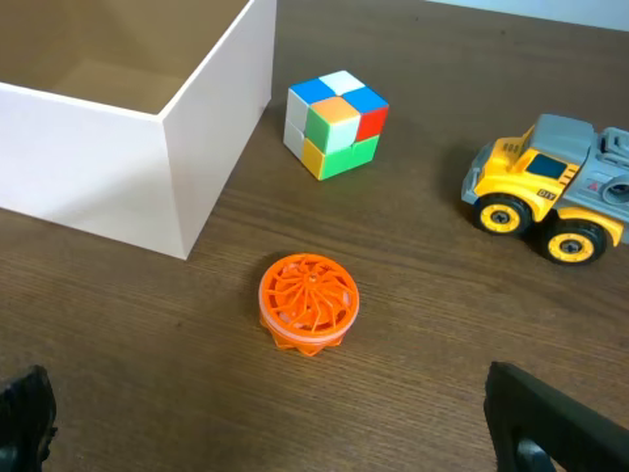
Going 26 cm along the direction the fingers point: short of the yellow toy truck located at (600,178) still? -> no
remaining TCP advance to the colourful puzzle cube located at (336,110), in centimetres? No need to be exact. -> The colourful puzzle cube located at (336,110): 22 cm.
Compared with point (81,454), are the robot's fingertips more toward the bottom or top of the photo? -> The robot's fingertips are nearer the top of the photo than point (81,454).
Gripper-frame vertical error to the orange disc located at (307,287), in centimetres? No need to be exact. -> The up/down move of the end effector in its own frame that lines it up with the orange disc located at (307,287) is 5 cm down.
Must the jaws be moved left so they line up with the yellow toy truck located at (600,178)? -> no
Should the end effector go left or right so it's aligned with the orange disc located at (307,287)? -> The orange disc located at (307,287)? right.
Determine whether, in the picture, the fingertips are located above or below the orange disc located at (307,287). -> The fingertips appear below the orange disc located at (307,287) in the picture.
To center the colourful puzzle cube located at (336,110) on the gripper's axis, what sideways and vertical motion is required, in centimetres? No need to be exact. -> The gripper should go 5 cm right and 3 cm up.
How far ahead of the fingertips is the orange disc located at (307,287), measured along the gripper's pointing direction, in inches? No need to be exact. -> About 5 in.
